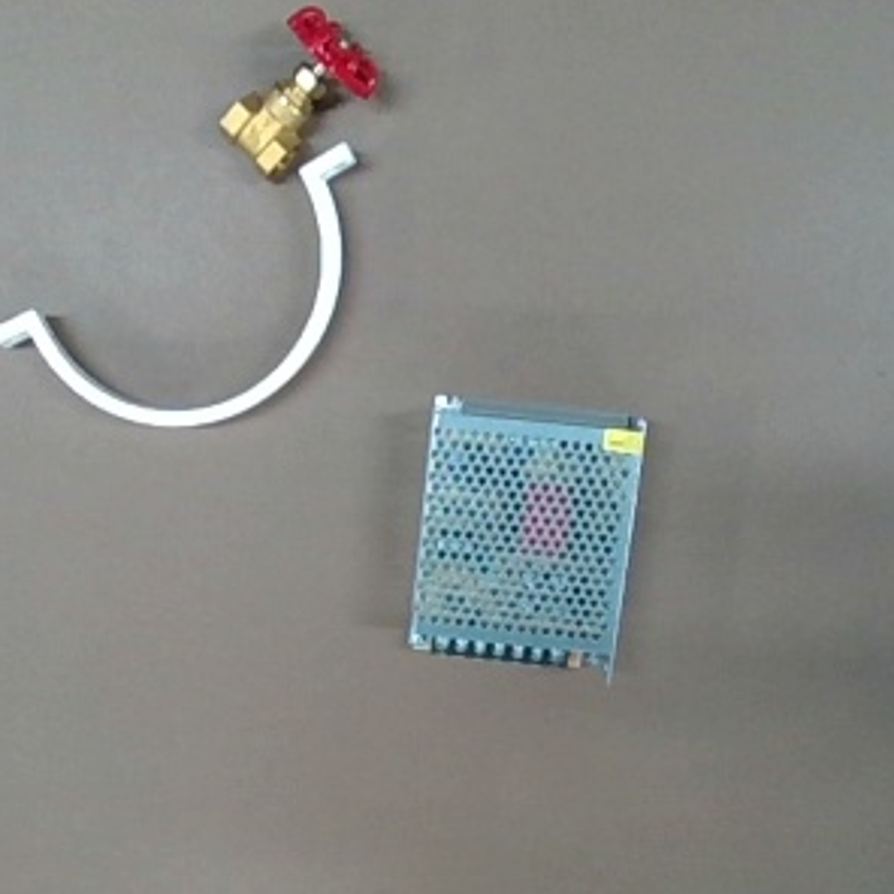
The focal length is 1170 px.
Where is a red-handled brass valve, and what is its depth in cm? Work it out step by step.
Pixel: (261, 122)
Edge pixels: (241, 146), (348, 39)
Size in the image = √((348 − 241)² + (146 − 39)²) = 151 px
True size ≈ 7.0 cm
Depth = focal length × true size ÷ size in the image = 1170 × 7.0 ÷ 151 = 54.2 cm
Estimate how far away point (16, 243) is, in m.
0.592
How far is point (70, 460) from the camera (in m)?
0.608
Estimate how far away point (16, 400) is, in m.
0.605
